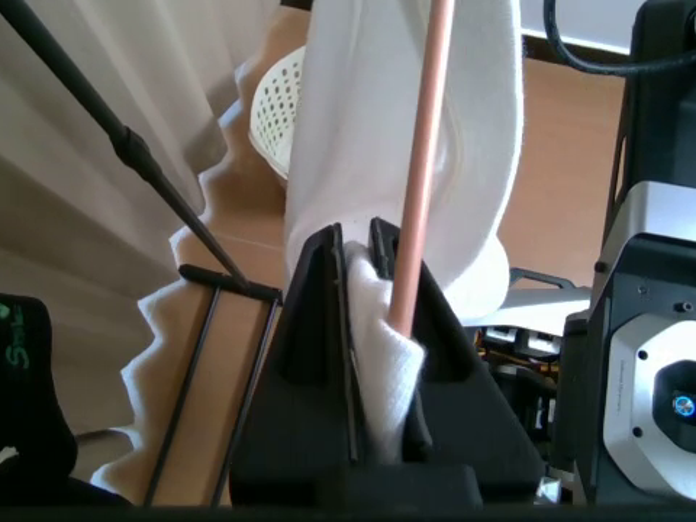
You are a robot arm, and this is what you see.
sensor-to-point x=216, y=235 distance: 1.35 m
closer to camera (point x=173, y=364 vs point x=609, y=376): Point x=609, y=376
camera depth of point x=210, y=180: 1.40 m
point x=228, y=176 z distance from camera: 1.40 m
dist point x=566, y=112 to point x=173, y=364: 1.38 m
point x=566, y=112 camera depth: 1.47 m
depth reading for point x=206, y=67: 1.13 m
